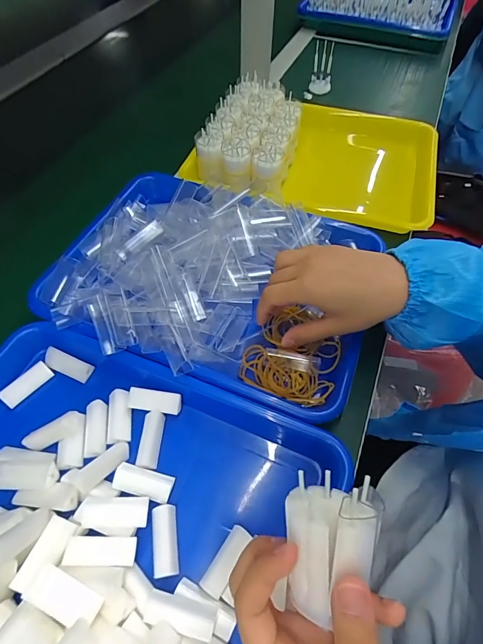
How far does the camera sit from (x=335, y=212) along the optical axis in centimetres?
46.4

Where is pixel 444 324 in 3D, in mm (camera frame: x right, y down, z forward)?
(164, 2, 298)

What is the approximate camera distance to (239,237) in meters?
0.401

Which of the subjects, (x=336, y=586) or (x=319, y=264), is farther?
(x=319, y=264)

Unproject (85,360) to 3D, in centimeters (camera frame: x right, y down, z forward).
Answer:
(-15.2, 3.8, 36.1)

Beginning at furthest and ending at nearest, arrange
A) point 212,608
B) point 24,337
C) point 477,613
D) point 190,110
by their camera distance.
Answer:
point 190,110, point 24,337, point 477,613, point 212,608

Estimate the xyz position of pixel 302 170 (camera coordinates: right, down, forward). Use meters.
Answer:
(0.109, -0.271, 0.661)

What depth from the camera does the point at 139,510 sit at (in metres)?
0.277

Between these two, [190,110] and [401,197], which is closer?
[401,197]

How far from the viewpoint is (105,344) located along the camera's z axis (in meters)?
0.349

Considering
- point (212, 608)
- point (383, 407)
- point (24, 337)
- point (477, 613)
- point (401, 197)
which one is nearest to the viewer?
point (212, 608)

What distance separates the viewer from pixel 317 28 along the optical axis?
82.6 centimetres

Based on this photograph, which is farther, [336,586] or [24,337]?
[24,337]

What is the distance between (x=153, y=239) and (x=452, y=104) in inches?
41.61

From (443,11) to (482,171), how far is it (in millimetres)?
453

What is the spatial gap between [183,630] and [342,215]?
0.436m

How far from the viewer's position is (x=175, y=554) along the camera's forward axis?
270 mm

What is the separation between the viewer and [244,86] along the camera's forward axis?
0.564 m

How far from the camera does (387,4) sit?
0.851 metres

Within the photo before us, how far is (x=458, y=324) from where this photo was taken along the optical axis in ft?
0.964

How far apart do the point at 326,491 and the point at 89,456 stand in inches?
8.16

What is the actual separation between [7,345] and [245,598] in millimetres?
301

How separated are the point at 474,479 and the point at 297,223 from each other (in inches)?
11.75
